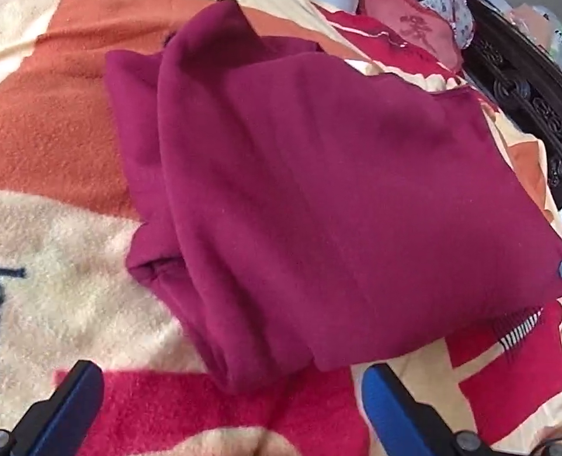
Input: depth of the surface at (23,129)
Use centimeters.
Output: I'd estimate 15.1 cm.
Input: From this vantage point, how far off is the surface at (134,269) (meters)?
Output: The surface at (134,269) sits about 0.152 m away.
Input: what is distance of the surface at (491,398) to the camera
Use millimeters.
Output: It's roughly 219 mm from the lens.
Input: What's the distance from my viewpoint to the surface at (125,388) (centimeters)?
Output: 12.4 cm from the camera.
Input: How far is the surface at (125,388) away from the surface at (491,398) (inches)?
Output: Just about 10.1 in.
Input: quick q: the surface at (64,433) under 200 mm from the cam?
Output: Yep.
